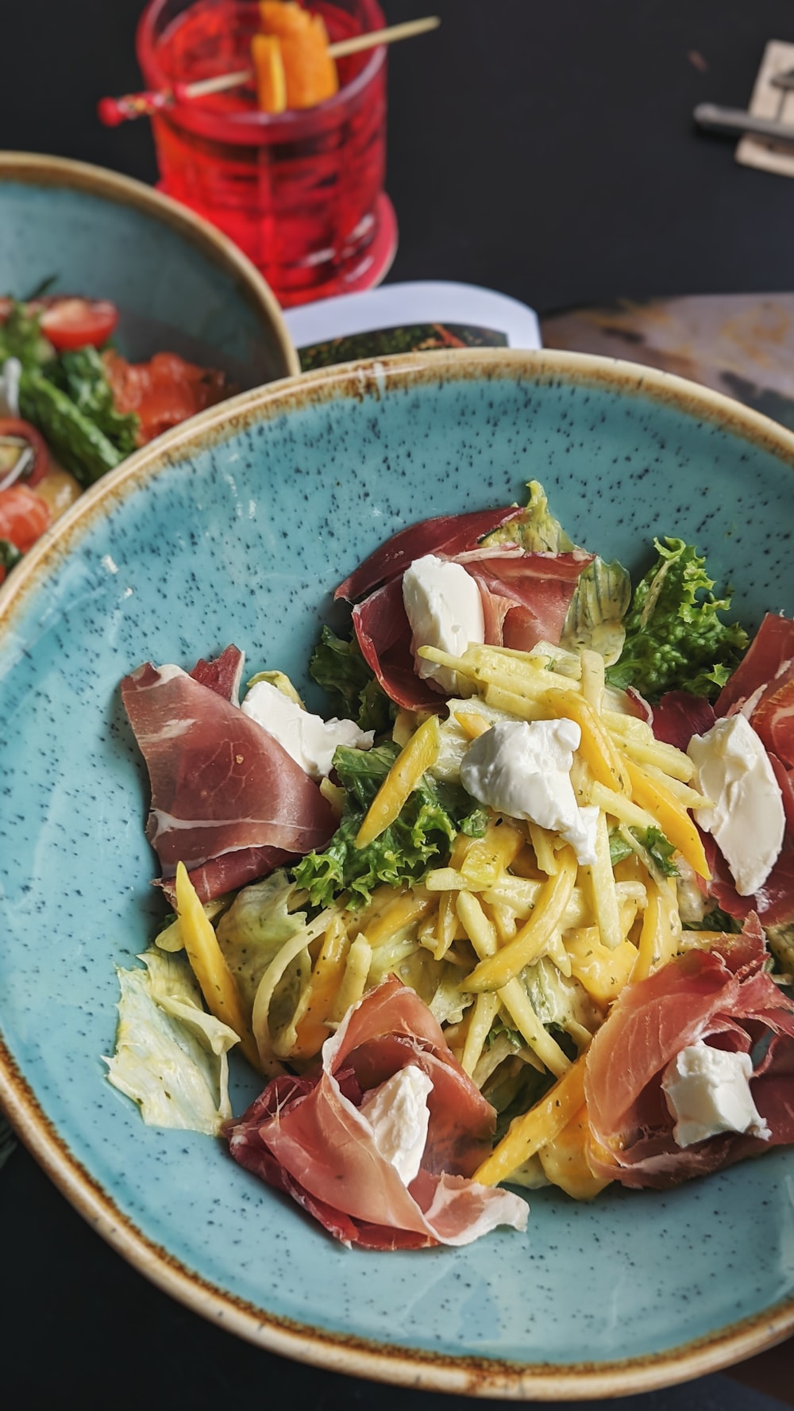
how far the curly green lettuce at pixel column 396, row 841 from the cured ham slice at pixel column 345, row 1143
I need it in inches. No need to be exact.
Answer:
roughly 3in
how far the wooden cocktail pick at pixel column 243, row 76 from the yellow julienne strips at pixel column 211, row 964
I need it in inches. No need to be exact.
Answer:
roughly 15in
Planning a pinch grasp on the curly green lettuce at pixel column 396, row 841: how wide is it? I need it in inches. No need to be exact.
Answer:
roughly 2in
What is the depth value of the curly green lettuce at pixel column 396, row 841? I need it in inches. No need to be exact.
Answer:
roughly 15in
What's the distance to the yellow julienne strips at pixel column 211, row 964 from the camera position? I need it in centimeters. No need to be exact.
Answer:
roughly 38cm
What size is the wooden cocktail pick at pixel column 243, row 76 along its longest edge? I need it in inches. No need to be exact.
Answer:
roughly 5in
